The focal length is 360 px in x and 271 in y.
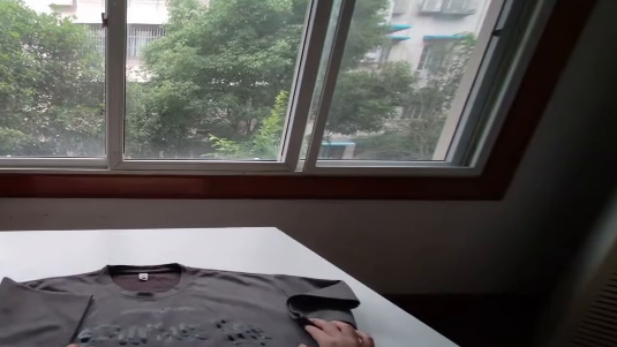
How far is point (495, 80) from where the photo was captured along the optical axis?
6.571ft

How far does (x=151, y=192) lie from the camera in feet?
4.703

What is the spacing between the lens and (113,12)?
1.112 meters

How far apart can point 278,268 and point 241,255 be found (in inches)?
3.72

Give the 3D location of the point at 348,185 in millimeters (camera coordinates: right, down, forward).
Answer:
(167, 77, 1954)

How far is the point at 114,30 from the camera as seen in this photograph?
3.685 feet

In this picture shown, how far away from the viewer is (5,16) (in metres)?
4.903

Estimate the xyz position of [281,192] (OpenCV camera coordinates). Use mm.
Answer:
(-107, 110, 1782)

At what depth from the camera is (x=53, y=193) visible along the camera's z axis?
116.7 centimetres

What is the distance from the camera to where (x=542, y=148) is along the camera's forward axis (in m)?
2.147

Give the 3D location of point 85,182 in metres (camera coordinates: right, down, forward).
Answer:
(-0.802, 0.031, 1.223)

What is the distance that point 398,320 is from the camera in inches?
26.89

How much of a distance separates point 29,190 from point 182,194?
654 mm

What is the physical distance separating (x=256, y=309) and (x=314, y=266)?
243 millimetres

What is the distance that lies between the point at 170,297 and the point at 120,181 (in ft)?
2.893

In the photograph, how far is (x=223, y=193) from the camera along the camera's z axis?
66.08 inches
